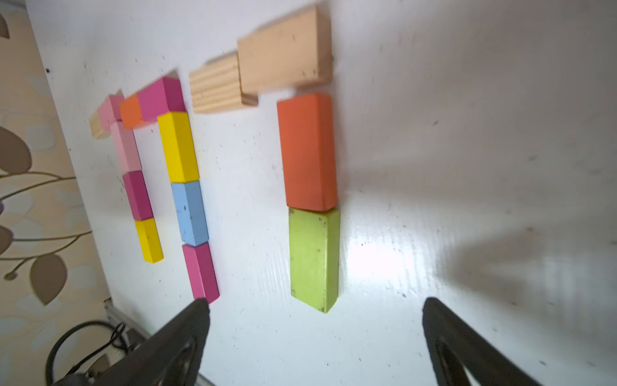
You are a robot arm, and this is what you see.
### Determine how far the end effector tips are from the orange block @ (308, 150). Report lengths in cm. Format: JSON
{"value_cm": 8}

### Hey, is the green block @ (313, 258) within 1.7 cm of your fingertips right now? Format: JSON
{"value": false}

